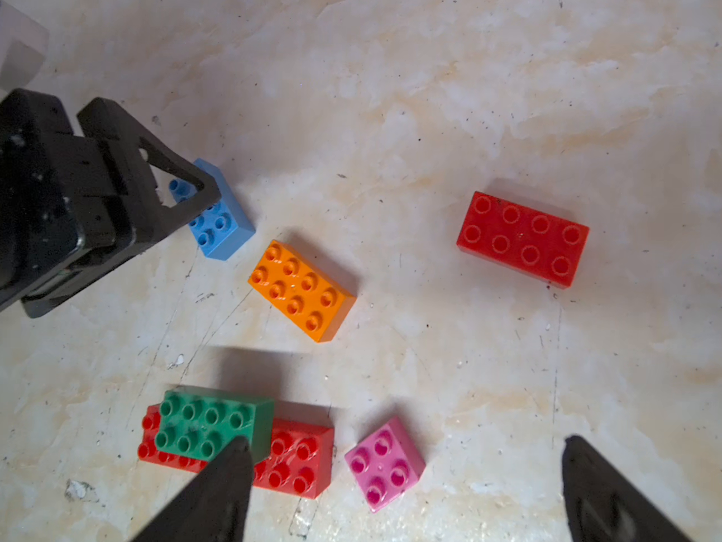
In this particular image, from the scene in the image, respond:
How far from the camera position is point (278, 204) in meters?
0.285

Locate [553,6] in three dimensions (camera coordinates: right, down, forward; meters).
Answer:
(0.129, -0.165, 0.230)

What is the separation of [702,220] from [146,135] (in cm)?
30.5

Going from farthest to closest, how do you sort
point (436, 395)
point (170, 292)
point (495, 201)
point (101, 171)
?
point (170, 292) > point (436, 395) > point (495, 201) > point (101, 171)

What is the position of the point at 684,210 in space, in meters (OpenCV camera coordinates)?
(0.182, -0.031, 0.192)

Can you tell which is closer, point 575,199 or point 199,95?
point 575,199

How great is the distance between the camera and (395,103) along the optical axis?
0.858ft

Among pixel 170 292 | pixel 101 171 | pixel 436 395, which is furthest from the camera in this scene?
pixel 170 292

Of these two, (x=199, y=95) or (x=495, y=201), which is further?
(x=199, y=95)

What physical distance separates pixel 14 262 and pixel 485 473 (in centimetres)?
24.5

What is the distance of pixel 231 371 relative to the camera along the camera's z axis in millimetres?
280

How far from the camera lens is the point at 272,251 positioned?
0.847 feet

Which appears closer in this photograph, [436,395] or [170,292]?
[436,395]

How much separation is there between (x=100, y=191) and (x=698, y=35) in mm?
332

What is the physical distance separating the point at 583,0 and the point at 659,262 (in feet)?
0.544

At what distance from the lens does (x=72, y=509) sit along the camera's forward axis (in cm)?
31.2

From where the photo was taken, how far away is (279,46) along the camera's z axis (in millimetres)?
303

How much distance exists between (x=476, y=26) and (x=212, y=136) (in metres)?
0.218

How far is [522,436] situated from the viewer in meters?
0.209

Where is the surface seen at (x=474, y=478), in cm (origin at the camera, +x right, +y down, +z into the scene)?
(6.6, 11.0, 21.5)

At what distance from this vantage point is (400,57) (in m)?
0.265

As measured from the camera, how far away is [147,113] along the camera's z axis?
0.343 metres

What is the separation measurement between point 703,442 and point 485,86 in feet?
0.741
